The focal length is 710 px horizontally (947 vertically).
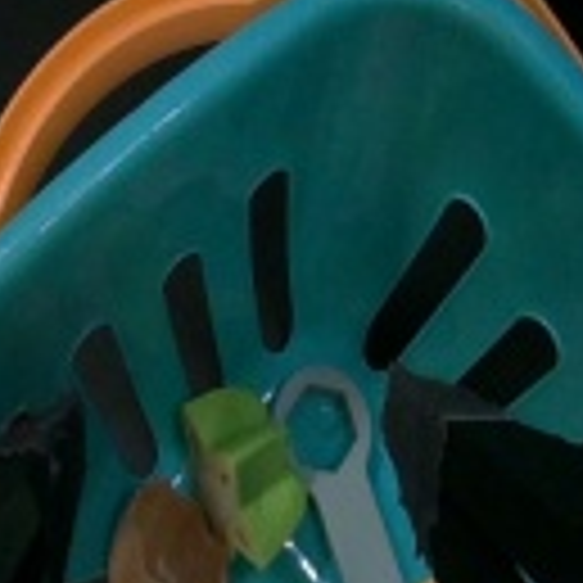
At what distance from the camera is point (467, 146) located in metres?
0.205

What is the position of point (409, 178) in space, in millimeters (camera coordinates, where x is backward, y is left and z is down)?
(-223, -35, -25)

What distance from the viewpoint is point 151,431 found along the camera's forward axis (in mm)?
240

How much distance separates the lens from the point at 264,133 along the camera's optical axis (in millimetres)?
193

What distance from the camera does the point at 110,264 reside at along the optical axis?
0.591ft

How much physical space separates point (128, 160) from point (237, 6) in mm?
42

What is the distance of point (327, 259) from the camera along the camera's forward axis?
0.824 ft

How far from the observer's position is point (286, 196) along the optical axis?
218 millimetres

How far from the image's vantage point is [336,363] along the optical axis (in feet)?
0.913

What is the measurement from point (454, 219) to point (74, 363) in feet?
0.383

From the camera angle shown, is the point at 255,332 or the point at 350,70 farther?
the point at 255,332

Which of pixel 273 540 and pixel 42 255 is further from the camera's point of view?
pixel 273 540

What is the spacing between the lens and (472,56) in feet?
0.611

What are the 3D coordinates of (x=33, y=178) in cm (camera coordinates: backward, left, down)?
(-17.1, 6.4, -2.1)

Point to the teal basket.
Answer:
(481,160)

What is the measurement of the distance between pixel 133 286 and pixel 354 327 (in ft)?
0.349

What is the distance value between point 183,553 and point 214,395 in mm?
42
